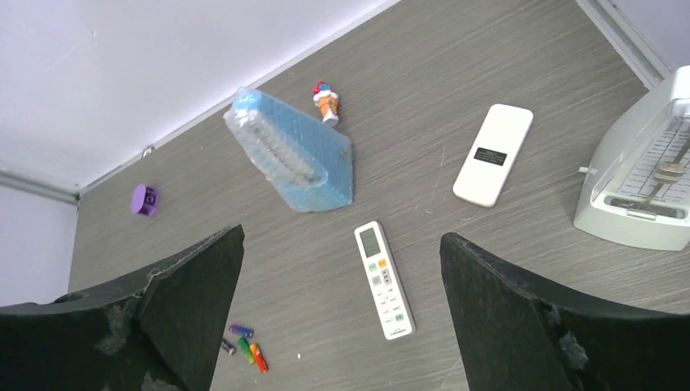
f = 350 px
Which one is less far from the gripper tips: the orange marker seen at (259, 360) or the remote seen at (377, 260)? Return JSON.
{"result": "remote"}
